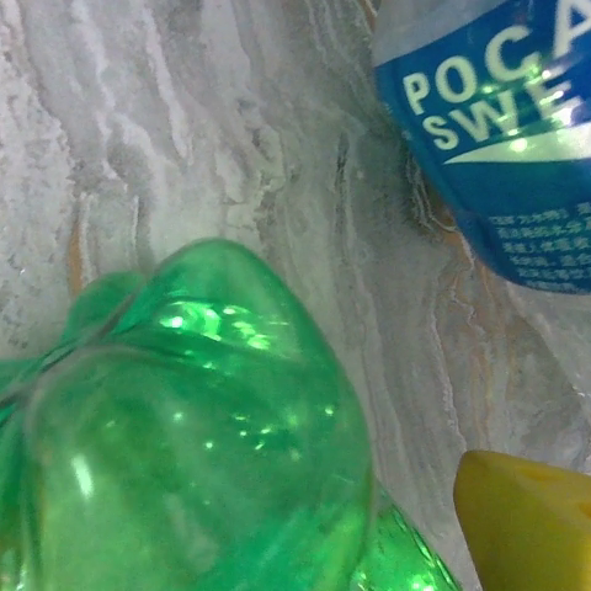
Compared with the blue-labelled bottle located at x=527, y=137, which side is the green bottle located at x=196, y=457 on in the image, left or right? Left
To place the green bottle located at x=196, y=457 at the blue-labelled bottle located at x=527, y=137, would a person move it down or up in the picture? Up
